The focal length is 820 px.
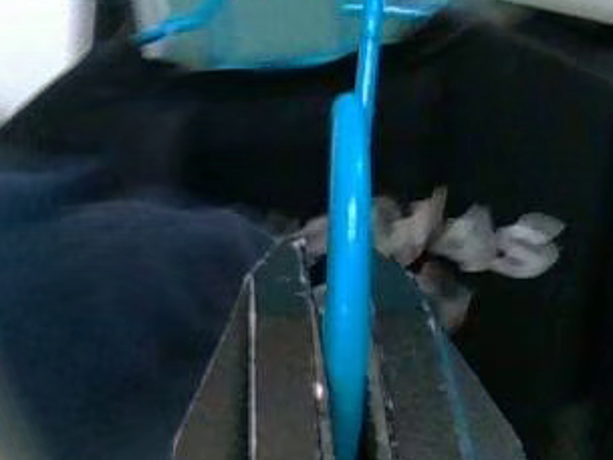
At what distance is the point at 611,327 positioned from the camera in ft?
1.435

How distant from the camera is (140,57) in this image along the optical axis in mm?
392

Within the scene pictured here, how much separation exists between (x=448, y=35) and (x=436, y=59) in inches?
0.49

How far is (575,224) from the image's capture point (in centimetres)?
41.0

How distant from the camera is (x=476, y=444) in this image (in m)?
0.073

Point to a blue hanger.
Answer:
(351, 206)

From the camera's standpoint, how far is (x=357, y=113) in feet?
0.335

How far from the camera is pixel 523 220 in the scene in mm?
414

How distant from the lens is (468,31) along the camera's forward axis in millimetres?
368

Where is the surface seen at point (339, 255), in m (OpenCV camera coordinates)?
(0.003, 0.002, 0.085)

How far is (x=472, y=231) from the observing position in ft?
1.386

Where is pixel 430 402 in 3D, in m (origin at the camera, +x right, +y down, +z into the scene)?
(0.011, 0.015, 0.076)

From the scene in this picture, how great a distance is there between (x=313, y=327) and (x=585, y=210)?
0.352 meters
